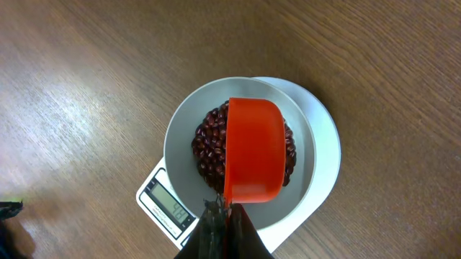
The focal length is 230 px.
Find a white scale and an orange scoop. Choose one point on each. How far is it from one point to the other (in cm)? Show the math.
White scale: pixel (157, 200), depth ≈ 27.0 cm
Orange scoop: pixel (255, 141), depth ≈ 11.2 cm
Gap across the image ≈ 12.2 cm
Depth gap = 27.0 - 11.2 = 15.8 cm
Distance = √(gap across the image² + depth gap²) = √(12.2² + 15.8²) = 20.0 cm
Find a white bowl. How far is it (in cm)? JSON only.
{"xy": [268, 212], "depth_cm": 18.7}
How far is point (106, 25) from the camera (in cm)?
31.4
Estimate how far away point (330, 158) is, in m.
0.205
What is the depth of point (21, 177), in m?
0.347
